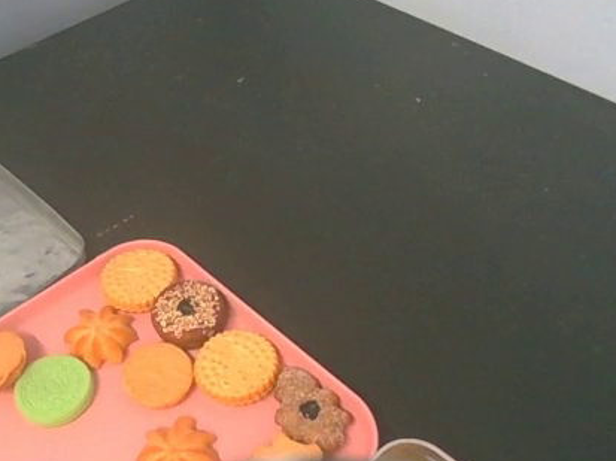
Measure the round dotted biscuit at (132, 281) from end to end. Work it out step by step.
True size ~ 4.7 cm
Edges: (112, 304), (159, 251)
Apparent size = sqrt((159 - 112)**2 + (304 - 251)**2) = 71 px
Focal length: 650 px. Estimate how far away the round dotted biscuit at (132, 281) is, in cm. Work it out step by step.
Distance = focal length * true size / apparent size = 650 * 4.7 / 71 = 43.0 cm
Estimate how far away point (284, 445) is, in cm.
34.1
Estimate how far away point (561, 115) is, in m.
0.524
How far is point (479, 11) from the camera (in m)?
0.598
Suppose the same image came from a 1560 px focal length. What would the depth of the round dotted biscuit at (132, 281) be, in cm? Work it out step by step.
Distance = focal length * true size / apparent size = 1560 * 4.7 / 71 = 103.3 cm
